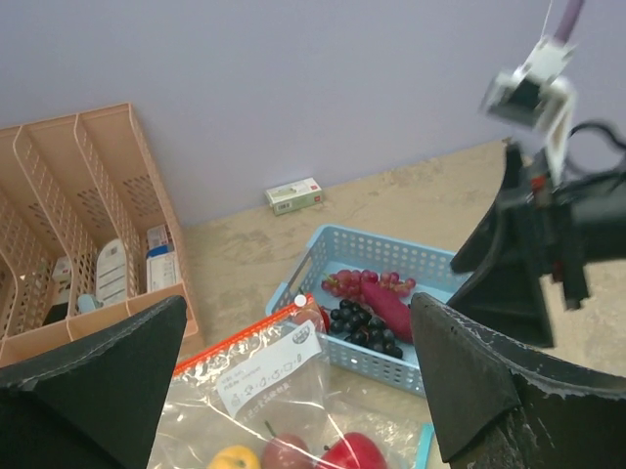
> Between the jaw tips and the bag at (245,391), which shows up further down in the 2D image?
the bag at (245,391)
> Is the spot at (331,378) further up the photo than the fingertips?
no
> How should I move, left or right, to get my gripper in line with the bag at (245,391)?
left
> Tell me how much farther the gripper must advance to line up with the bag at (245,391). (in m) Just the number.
0.08
